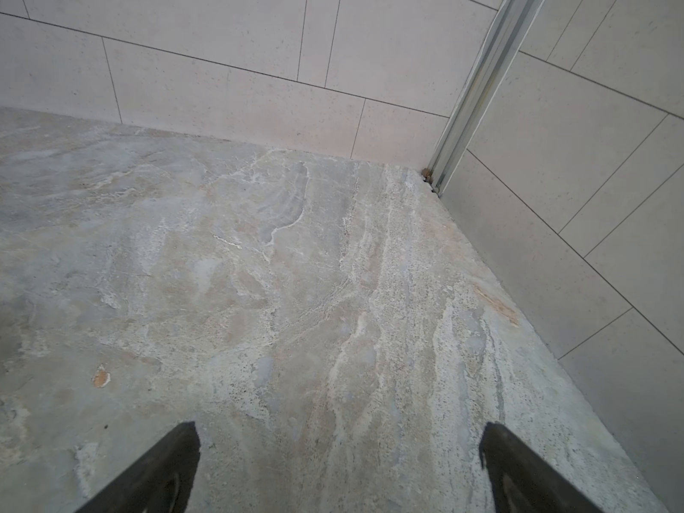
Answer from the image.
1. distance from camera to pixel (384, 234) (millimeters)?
338
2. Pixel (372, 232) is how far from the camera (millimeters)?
336
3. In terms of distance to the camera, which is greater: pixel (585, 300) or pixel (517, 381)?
pixel (585, 300)
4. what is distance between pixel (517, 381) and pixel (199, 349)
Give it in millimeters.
246
